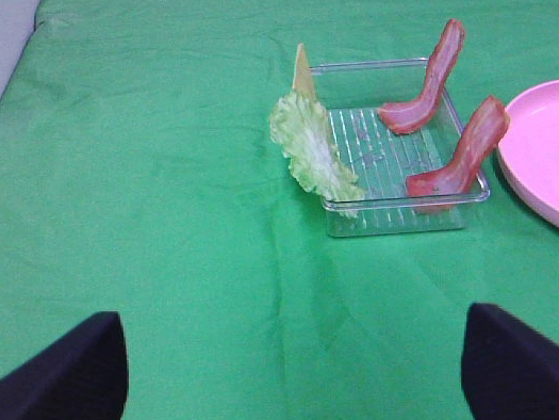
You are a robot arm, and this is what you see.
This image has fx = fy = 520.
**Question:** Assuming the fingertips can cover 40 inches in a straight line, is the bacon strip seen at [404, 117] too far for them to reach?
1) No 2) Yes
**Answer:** 1

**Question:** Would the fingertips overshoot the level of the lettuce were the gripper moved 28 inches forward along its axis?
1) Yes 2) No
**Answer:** 1

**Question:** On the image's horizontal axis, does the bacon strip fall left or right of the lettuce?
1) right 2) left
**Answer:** 1

